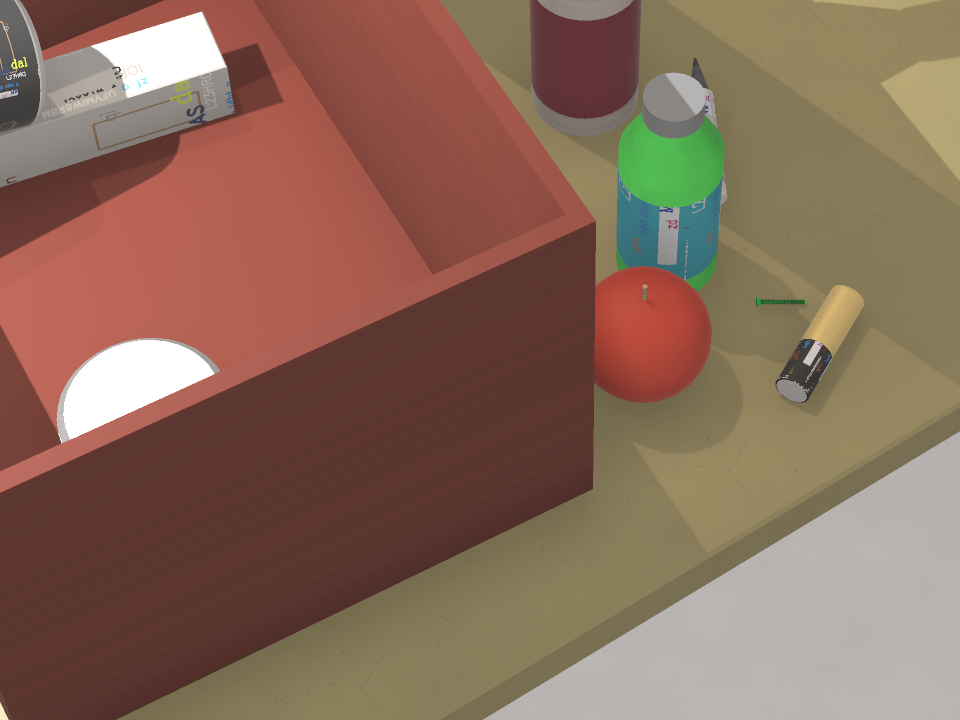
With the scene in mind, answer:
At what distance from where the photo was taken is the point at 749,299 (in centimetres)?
136.6

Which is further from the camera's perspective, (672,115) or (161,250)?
(161,250)

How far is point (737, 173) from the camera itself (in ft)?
4.629

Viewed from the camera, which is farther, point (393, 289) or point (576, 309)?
point (393, 289)

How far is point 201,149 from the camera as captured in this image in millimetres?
1427

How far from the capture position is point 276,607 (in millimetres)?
1239

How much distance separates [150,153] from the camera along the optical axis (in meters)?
1.426

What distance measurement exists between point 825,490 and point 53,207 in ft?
1.418

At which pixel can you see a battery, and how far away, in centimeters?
(819,344), 132.8 centimeters

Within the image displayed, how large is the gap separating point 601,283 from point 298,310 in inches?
6.42

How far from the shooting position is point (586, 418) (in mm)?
1249

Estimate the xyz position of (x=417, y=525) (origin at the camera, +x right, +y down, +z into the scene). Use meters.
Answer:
(-0.029, 0.077, 1.246)

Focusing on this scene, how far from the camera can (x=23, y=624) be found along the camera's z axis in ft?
3.743

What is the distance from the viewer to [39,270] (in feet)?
4.546

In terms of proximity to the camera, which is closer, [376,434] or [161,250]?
[376,434]

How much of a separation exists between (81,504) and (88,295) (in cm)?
30.0

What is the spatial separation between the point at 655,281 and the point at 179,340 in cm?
24.7

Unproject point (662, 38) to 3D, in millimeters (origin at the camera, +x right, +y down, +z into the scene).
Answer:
(100, -177, 1464)
